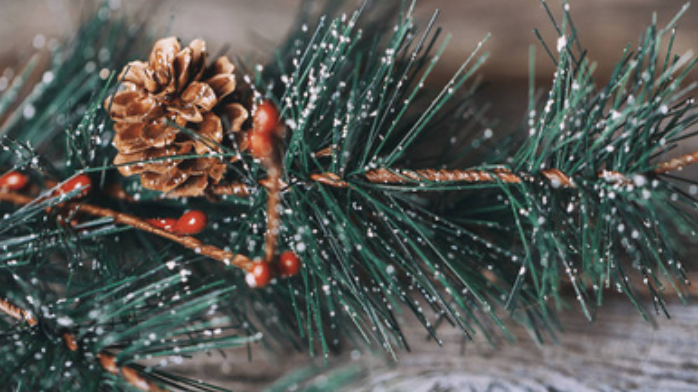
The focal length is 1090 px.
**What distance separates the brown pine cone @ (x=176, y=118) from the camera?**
The camera is separated from the brown pine cone @ (x=176, y=118) by 11.7 inches.

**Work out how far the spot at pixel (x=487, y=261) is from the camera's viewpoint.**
The spot at pixel (x=487, y=261) lies at roughly 12.9 inches from the camera.

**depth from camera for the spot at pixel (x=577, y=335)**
The spot at pixel (x=577, y=335) sits 14.8 inches from the camera.

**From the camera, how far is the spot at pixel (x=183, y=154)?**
The z-distance from the camera to the spot at pixel (x=183, y=154) is 11.7 inches.

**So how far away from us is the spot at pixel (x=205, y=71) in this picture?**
The spot at pixel (x=205, y=71) sits 11.9 inches from the camera.

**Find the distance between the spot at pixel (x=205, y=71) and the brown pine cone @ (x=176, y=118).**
The estimated distance from the brown pine cone @ (x=176, y=118) to the spot at pixel (x=205, y=71) is 0.6 inches.

